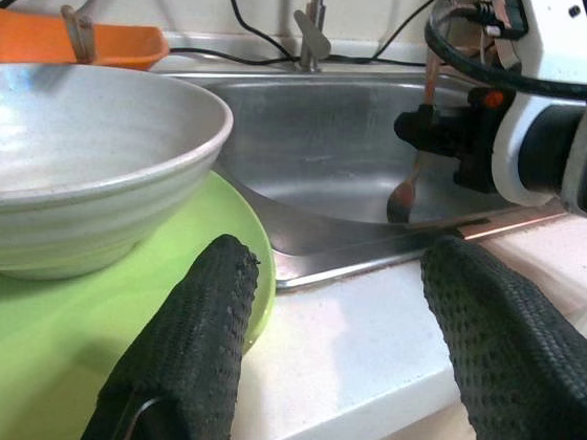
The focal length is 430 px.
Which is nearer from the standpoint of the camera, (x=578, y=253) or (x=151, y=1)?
(x=578, y=253)

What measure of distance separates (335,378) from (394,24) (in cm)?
70.6

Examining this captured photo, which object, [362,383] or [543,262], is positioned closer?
[362,383]

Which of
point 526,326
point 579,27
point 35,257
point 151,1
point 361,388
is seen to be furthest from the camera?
point 151,1

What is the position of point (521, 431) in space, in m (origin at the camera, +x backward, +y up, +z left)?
(-0.061, -0.031, -0.034)

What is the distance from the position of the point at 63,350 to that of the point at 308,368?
0.313 feet

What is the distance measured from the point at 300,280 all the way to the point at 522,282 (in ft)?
0.475

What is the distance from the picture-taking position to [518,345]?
0.063 metres

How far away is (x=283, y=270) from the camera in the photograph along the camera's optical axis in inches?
8.41

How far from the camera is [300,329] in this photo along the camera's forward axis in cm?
19.5

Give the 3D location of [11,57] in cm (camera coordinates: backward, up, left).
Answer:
(-39.6, 14.9, 25.8)

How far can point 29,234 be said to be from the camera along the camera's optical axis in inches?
4.98

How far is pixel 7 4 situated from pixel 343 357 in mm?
492

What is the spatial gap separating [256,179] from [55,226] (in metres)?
0.487

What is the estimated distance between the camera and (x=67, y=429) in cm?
13.0

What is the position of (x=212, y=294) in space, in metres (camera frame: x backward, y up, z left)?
(-0.075, -0.013, 0.014)

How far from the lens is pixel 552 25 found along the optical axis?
0.206 metres

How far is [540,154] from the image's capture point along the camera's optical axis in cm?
20.5

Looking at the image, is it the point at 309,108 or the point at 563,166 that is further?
the point at 309,108

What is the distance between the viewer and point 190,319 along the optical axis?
0.069m

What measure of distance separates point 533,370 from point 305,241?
0.624ft

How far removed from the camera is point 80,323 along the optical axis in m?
0.168

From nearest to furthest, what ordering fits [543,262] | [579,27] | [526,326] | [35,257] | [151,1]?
[526,326]
[35,257]
[579,27]
[543,262]
[151,1]
